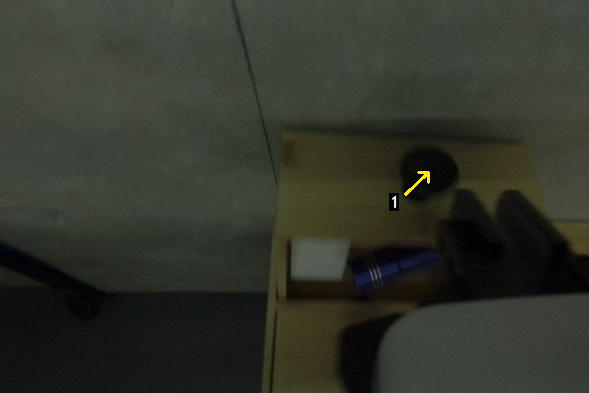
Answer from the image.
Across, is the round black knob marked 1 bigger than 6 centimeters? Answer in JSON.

{"value": false}

